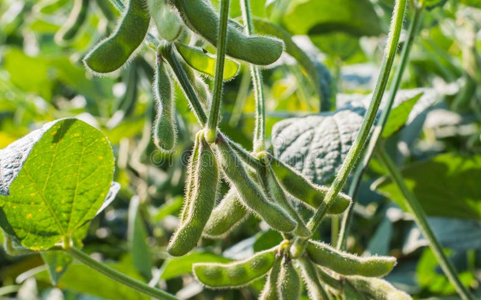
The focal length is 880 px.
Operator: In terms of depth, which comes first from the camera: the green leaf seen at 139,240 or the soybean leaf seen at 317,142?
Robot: The soybean leaf.
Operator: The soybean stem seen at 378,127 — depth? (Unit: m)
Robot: About 0.390 metres.
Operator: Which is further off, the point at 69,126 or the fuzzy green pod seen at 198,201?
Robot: The point at 69,126.
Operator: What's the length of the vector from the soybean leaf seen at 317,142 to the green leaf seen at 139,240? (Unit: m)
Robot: About 0.168 metres.
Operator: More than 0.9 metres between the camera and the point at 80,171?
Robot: No.
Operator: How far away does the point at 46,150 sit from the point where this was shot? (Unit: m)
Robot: About 0.364 metres.
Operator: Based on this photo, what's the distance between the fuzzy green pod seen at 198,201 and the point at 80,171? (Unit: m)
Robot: About 0.085 metres.
